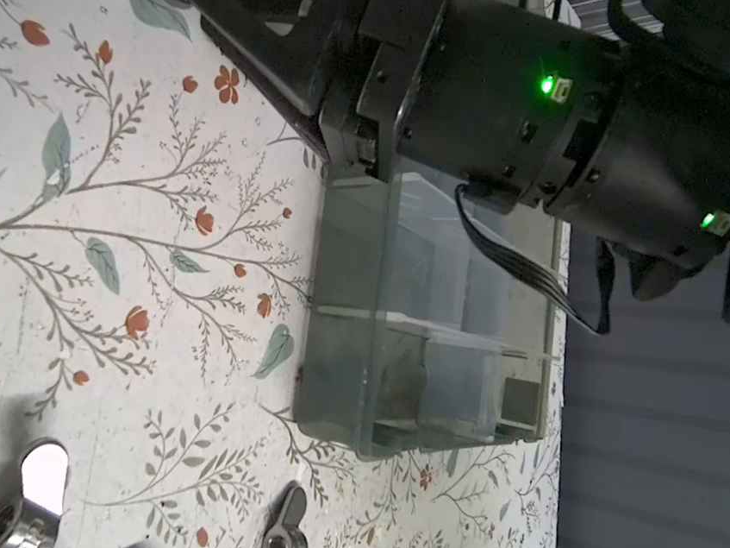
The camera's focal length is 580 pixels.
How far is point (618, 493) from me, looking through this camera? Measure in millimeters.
777 mm, roughly.
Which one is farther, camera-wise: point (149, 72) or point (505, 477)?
Point (505, 477) is the more distant one.
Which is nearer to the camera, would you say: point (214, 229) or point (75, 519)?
That would be point (75, 519).
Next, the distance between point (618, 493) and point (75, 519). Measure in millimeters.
My estimate is 725 mm.
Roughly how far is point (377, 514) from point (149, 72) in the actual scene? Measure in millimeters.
approx 298 mm
